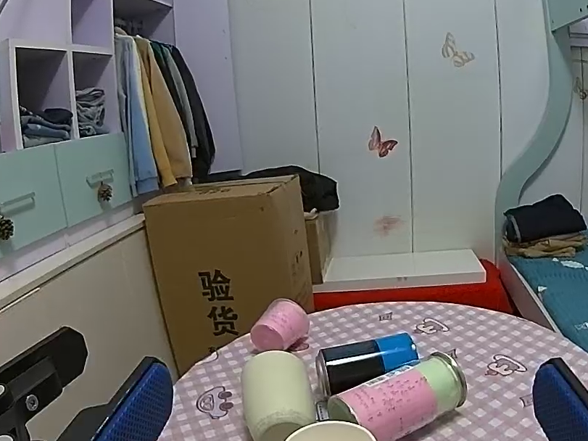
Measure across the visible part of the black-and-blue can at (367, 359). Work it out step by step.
Physical span ≈ 11.6 cm
Endpoints: (317, 375), (415, 345)
Apparent span = √((415 - 317)² + (375 - 345)²) = 102 px
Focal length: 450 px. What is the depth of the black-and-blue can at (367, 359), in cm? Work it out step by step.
Distance = focal length × physical span / apparent span = 450 × 11.6 / 102 = 51.2 cm
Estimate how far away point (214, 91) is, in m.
1.780
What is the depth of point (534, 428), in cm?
41.2
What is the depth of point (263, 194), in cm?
121.7
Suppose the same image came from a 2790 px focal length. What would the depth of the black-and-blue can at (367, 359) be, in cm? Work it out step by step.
Distance = focal length × physical span / apparent span = 2790 × 11.6 / 102 = 317.3 cm
